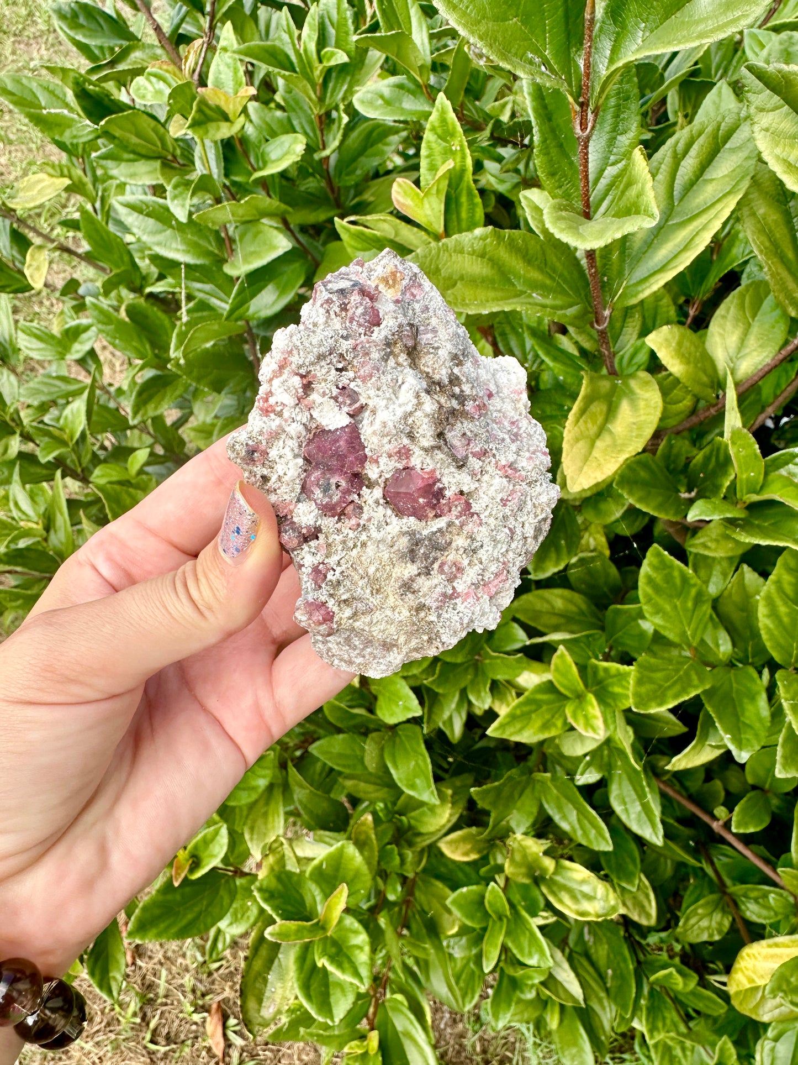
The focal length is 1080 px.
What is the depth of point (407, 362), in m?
0.229
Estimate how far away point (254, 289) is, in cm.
29.3
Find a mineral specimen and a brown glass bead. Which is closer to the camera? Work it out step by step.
Mineral specimen: pixel (395, 467), depth ≈ 22.8 cm
Brown glass bead: pixel (49, 1014), depth ≈ 27.5 cm
Compare the depths: 22.8 < 27.5
Closer: mineral specimen
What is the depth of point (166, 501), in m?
0.298
